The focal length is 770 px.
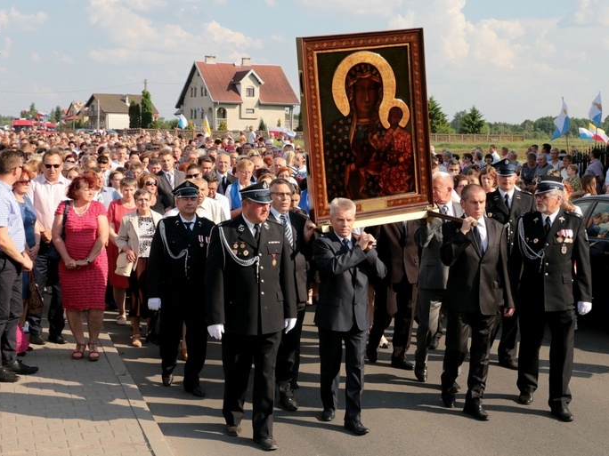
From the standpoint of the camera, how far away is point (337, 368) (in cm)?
648

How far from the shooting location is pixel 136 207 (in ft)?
29.9

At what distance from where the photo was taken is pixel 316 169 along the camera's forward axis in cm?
663

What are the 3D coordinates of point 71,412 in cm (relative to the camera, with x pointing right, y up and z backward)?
(-191, -152, -630)

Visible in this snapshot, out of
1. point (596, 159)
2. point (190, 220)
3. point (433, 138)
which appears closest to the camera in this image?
point (190, 220)

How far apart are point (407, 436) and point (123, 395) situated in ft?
8.28

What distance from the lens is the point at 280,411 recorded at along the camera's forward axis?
6802mm

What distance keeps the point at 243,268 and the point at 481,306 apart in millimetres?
2129

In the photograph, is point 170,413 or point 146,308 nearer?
point 170,413

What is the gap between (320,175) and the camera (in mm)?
6652

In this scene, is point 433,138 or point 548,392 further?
point 433,138

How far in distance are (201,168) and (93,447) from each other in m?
5.85

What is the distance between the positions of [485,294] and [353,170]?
1.58m

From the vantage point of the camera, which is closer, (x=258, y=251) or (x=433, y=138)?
(x=258, y=251)

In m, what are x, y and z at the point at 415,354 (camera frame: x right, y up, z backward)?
(1.15, -1.31, -8.01)

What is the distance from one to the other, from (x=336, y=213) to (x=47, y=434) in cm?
280

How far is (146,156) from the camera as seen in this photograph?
51.8 ft

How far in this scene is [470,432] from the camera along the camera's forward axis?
6.22 m

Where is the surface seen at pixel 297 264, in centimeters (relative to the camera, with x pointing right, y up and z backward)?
(-6, -32, -682)

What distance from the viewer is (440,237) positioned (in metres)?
7.79

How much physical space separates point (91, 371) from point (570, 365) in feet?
14.7

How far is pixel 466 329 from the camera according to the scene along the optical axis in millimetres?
6862

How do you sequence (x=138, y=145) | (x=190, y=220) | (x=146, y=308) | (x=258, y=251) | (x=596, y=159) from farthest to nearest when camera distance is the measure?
(x=138, y=145) → (x=596, y=159) → (x=146, y=308) → (x=190, y=220) → (x=258, y=251)
